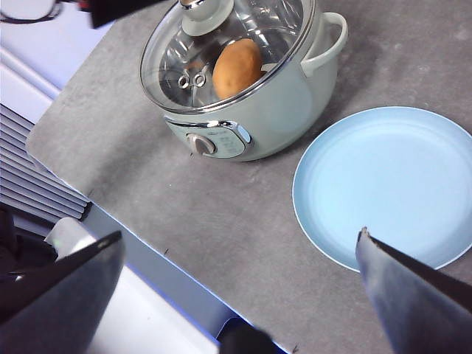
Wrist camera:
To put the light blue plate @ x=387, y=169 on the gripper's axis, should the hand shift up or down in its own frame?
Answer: Down
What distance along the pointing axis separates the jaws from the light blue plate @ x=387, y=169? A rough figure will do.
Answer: Approximately 247mm
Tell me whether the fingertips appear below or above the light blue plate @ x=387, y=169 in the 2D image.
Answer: Below
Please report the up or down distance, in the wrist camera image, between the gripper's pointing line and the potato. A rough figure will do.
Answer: 44mm up
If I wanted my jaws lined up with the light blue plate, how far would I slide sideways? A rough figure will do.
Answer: 169mm to the right
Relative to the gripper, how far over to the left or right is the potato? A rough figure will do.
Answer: 5mm to the left
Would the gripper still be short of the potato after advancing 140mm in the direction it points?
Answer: Yes
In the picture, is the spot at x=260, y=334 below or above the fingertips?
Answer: Below
